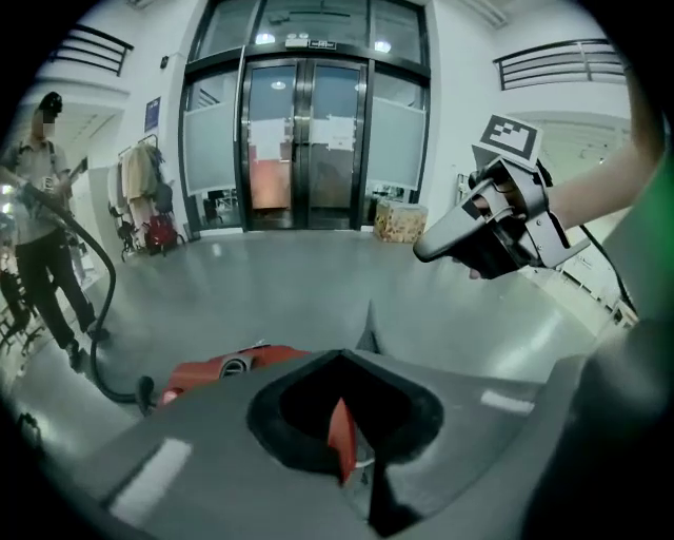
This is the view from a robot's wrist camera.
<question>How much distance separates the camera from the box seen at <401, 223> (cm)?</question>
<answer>about 181.7 cm</answer>
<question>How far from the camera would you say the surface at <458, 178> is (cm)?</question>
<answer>about 166.3 cm</answer>
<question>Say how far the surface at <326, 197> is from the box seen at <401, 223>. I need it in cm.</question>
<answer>about 100.8 cm</answer>
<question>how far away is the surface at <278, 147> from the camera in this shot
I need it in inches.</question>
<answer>about 61.4 in</answer>
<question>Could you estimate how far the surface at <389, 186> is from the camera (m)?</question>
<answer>about 1.995 m</answer>
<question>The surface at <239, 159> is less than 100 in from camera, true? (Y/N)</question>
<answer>Y</answer>
